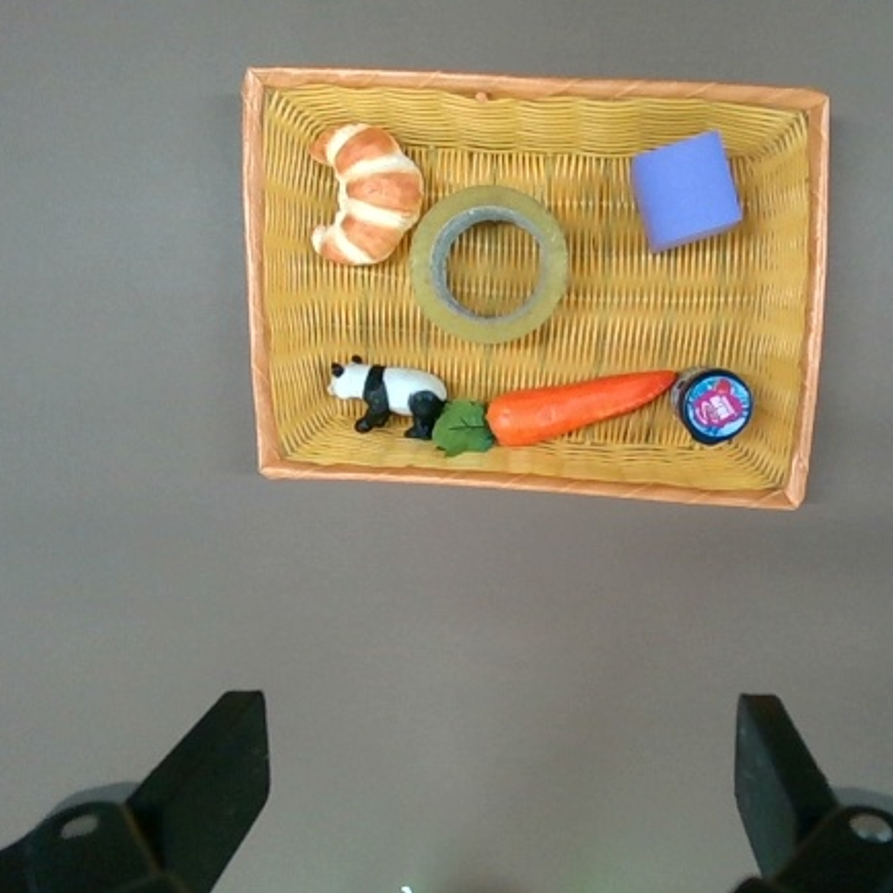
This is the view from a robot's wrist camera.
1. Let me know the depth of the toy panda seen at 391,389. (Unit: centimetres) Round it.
60 centimetres
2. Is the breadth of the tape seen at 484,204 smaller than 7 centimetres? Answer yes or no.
no
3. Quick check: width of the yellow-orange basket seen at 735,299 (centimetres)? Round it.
28 centimetres
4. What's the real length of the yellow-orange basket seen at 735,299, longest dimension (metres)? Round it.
0.40 metres
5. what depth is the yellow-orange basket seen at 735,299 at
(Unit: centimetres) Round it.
60 centimetres
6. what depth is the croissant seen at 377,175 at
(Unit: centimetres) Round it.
56 centimetres
